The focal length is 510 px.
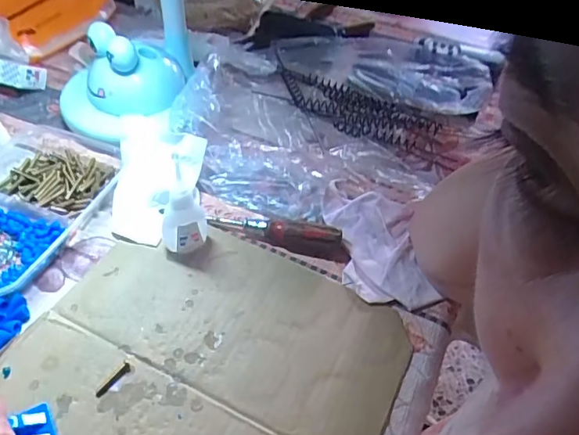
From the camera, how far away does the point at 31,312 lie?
369 mm

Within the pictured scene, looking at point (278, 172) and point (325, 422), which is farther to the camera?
point (278, 172)

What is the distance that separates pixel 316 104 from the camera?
579 millimetres

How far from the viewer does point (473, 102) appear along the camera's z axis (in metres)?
0.56

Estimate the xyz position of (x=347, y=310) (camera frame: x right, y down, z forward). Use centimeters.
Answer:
(4.5, 7.1, 39.2)

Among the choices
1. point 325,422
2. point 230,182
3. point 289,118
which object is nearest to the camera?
point 325,422

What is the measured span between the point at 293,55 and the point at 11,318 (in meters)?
0.44

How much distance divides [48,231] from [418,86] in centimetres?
40.8

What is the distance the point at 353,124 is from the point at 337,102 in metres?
0.04

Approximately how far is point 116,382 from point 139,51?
320mm

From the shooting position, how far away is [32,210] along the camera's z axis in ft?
1.38

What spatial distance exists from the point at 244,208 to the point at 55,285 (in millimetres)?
166

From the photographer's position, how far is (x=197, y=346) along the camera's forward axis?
0.36m

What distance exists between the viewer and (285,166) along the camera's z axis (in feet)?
1.47

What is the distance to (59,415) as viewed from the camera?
32.1cm

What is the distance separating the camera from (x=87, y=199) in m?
0.43

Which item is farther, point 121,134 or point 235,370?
point 121,134

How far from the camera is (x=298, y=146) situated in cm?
52.4

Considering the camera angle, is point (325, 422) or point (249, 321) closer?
point (325, 422)

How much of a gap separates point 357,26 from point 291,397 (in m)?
0.55

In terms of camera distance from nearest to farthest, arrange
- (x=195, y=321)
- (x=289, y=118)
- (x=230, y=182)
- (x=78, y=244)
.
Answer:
(x=195, y=321)
(x=78, y=244)
(x=230, y=182)
(x=289, y=118)

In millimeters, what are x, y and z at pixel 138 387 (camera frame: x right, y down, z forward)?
(-100, 113, 337)

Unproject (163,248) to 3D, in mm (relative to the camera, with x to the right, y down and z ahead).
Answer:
(-103, 25, 415)
